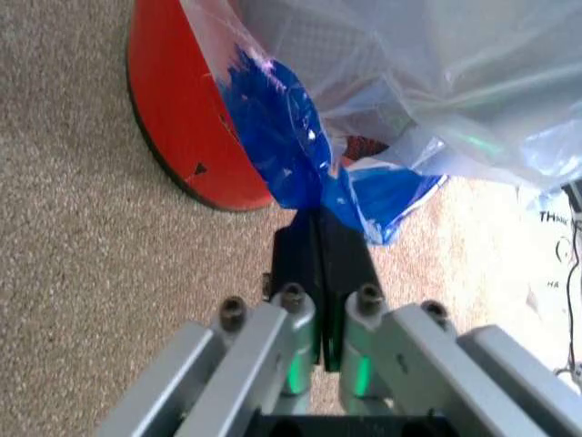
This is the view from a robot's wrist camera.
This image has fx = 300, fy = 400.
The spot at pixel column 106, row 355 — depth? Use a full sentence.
Along the camera's viewing axis, the spot at pixel column 106, row 355 is 209mm out.
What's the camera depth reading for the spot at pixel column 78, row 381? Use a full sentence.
The spot at pixel column 78, row 381 is at a depth of 198mm.
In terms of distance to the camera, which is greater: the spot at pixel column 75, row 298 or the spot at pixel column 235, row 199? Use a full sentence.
Of the spot at pixel column 75, row 298 and the spot at pixel column 235, row 199, the more distant from the viewpoint is the spot at pixel column 235, row 199.
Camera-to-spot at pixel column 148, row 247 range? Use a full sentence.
The camera sees the spot at pixel column 148, row 247 at a depth of 238mm.
